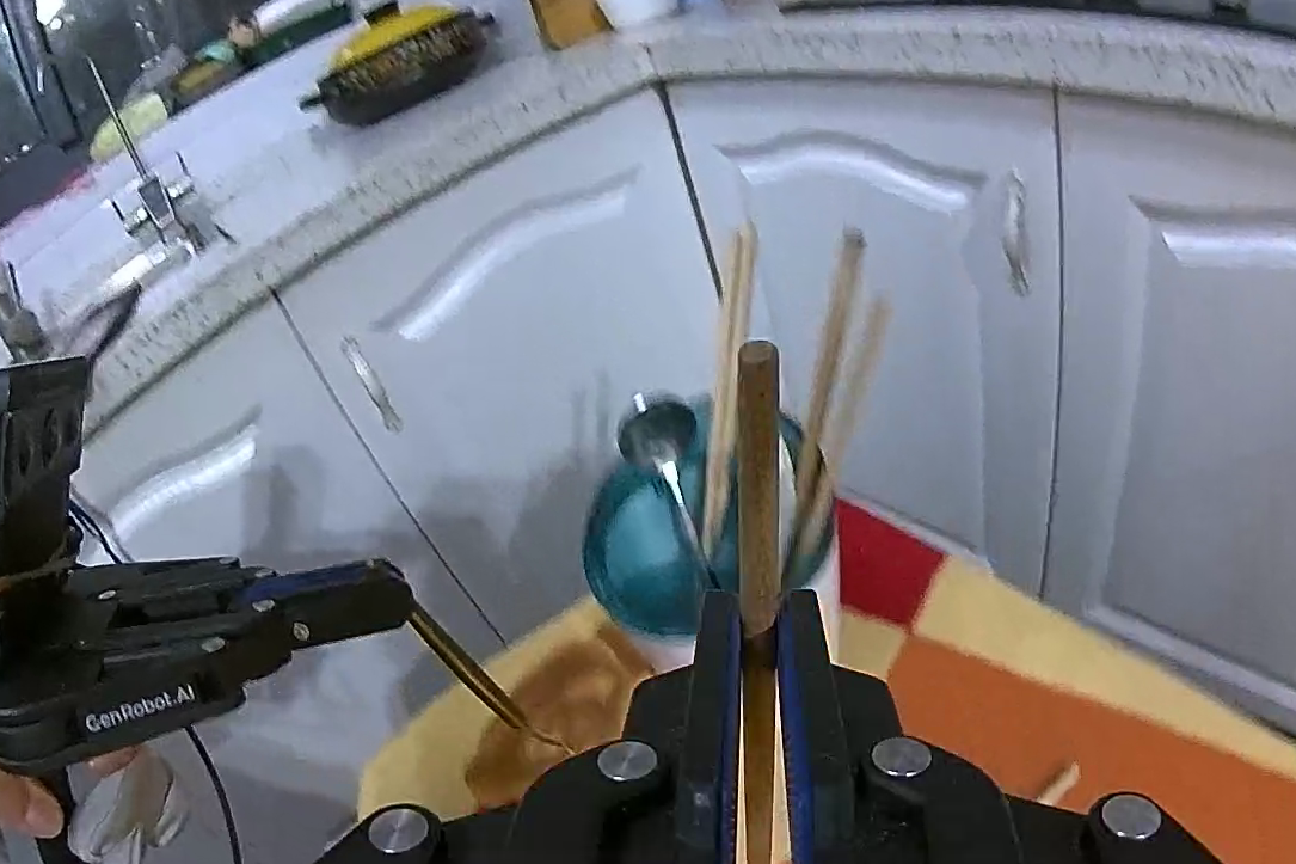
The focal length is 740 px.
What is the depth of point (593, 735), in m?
0.39
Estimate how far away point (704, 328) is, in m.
0.93
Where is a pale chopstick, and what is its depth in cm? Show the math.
Location: (737, 294)
Opposite edges: (707, 555), (745, 223)
Size in pixels = sqrt((745 - 707)^2 + (555 - 223)^2) = 334 px
Real size ≈ 16.6 cm
Depth = focal length * real size / size in pixels = 740 * 16.6 / 334 = 36.8 cm
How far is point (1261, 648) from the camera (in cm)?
61.4
